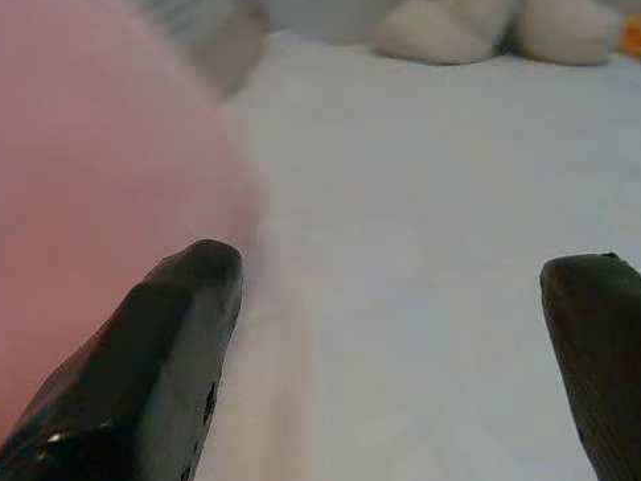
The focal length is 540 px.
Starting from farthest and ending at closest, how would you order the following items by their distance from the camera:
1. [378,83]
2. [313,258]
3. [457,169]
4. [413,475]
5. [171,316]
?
1. [378,83]
2. [457,169]
3. [313,258]
4. [413,475]
5. [171,316]

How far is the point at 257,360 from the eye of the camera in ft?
1.03

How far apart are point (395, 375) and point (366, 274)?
0.338ft

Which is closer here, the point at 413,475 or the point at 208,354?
the point at 208,354

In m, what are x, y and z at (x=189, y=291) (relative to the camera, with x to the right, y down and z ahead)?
(-0.019, 0.007, 0.079)

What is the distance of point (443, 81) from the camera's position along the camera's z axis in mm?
868

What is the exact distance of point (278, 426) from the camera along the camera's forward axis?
0.28 meters

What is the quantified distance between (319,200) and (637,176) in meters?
0.36

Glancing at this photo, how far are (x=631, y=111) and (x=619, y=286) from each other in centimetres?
86.5

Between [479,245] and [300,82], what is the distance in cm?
50.8

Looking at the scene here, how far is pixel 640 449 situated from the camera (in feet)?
0.22

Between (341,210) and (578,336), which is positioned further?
(341,210)

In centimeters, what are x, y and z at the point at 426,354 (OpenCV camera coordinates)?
(6.3, 6.9, 32.2)

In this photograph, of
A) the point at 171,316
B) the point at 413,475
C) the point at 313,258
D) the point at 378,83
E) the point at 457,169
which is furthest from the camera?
the point at 378,83

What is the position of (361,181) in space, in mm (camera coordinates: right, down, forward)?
(41, -59, 537)

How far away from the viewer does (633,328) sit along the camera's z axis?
0.234 ft

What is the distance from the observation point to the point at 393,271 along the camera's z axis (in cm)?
40.0

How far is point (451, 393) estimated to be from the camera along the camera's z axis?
0.30m

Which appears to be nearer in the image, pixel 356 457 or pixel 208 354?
pixel 208 354

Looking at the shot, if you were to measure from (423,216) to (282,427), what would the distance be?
0.26 metres

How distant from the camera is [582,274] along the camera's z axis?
0.09 m

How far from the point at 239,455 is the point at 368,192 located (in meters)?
0.31

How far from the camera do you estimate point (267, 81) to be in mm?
849
